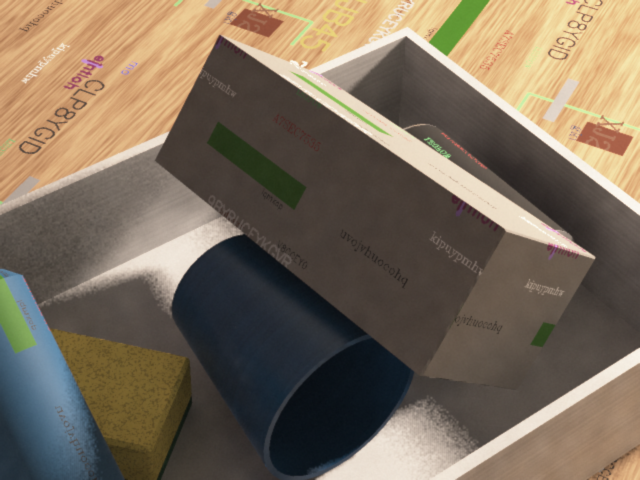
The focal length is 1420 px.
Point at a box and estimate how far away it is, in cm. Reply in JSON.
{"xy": [373, 218], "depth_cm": 62.8}
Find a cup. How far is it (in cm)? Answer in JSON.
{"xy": [276, 350], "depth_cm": 63.6}
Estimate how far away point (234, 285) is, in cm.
66.7
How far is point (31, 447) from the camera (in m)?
0.586
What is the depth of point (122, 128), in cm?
87.1
